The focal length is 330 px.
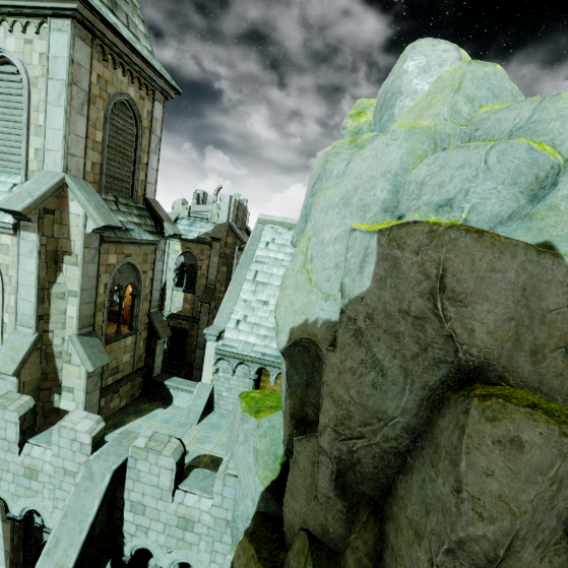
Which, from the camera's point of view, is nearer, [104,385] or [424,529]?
[424,529]

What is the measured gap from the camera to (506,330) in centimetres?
344

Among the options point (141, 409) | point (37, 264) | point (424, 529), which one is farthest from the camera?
point (141, 409)

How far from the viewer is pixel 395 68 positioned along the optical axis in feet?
28.4

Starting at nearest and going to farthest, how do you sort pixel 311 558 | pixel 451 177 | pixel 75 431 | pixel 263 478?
pixel 451 177, pixel 311 558, pixel 263 478, pixel 75 431

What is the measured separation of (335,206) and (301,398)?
12.3 feet

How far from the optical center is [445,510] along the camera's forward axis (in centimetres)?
306

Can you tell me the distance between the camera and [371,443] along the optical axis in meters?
4.23

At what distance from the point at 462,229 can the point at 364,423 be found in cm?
273

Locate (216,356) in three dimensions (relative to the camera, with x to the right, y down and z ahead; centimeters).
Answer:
(-304, 329, 1456)

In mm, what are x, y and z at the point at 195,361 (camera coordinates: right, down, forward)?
(-6827, 5992, 24786)

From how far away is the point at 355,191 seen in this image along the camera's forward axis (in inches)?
232

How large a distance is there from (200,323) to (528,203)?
74.9 ft

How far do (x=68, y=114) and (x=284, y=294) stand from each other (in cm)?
912

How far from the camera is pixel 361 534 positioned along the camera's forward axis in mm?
4405

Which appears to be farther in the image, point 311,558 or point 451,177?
point 311,558

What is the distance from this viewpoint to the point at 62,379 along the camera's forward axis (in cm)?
1097

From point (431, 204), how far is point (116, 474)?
972cm

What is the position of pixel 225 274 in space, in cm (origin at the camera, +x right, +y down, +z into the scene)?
(-454, -65, 2498)

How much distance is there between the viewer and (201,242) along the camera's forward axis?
79.5ft

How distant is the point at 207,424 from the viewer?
13700 millimetres

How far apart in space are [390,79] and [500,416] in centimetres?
871
